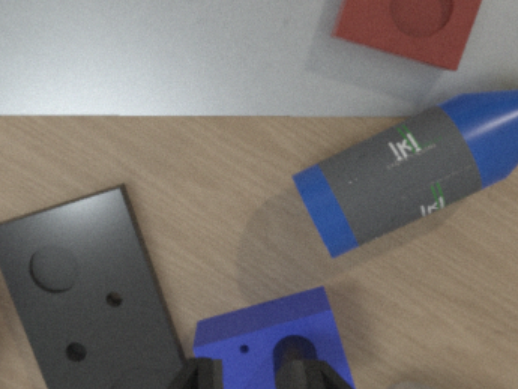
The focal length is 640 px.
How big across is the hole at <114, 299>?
0.9 cm

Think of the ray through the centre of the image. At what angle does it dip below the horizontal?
78 degrees

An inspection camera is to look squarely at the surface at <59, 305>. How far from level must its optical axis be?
90 degrees

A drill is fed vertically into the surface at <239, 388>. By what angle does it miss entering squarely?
0 degrees

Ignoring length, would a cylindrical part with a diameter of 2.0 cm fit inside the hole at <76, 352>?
no

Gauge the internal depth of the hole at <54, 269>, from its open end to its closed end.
0.6 cm

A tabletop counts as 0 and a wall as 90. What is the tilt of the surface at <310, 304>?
90 degrees

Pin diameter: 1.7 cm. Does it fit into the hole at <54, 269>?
yes

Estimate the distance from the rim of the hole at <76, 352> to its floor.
1.1 cm

